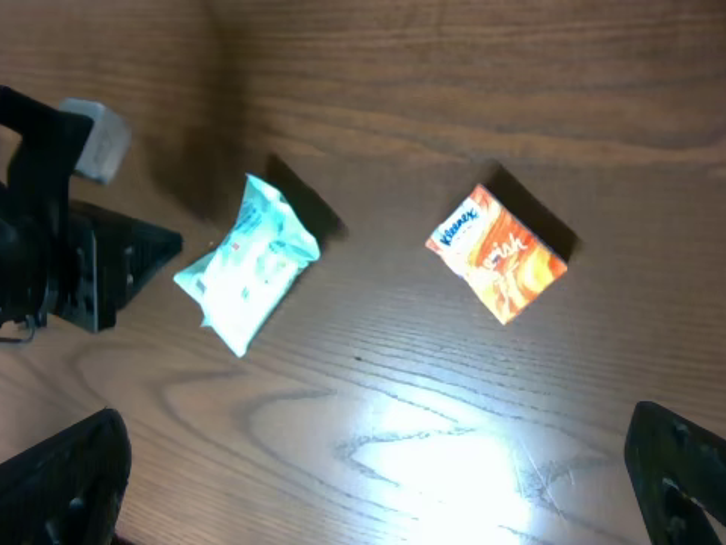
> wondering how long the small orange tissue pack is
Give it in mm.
69mm.
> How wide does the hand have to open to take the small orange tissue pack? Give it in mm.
47mm.
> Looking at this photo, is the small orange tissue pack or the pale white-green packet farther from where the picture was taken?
The pale white-green packet.
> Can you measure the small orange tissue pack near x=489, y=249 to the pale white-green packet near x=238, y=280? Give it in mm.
186mm.
